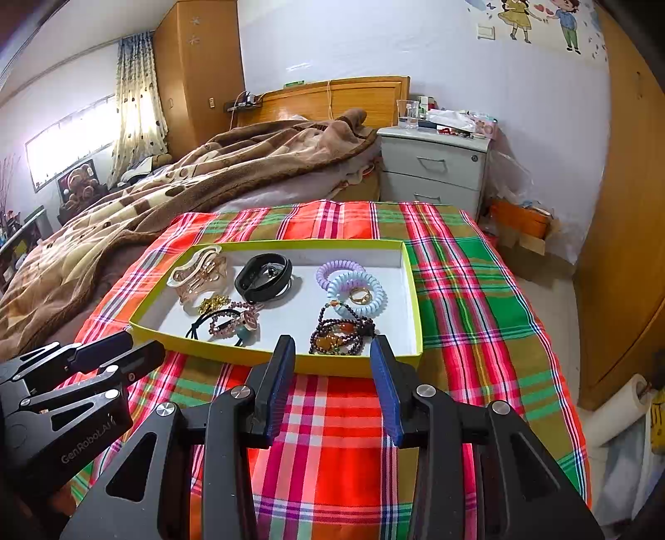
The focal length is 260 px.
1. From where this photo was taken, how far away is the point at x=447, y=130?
74.6 cm
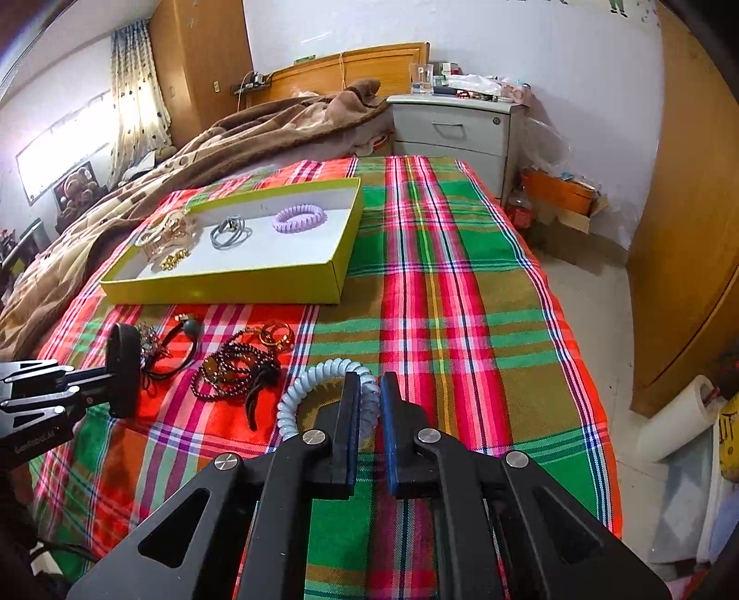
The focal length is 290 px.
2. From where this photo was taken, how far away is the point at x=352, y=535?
9.2 cm
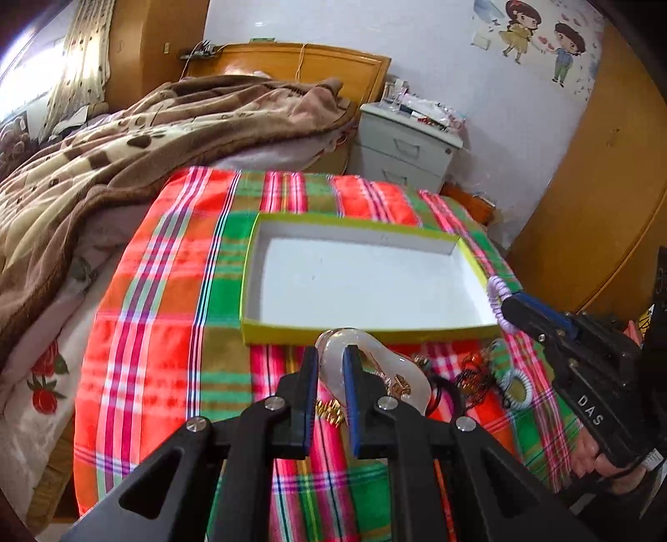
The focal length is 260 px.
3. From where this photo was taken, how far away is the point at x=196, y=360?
18.4 cm
